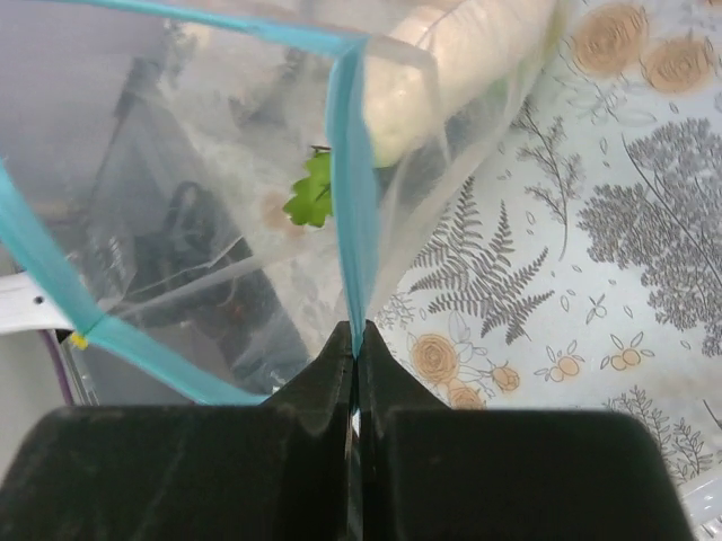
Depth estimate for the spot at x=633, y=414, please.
About 0.265 metres.
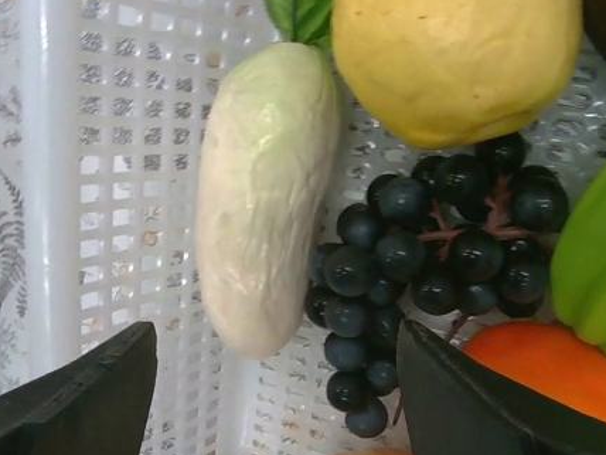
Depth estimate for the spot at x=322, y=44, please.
About 0.209 metres.
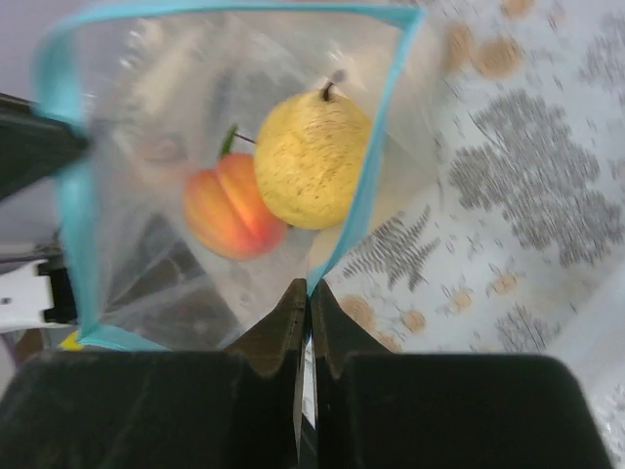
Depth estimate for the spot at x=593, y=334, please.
About 0.248 metres.
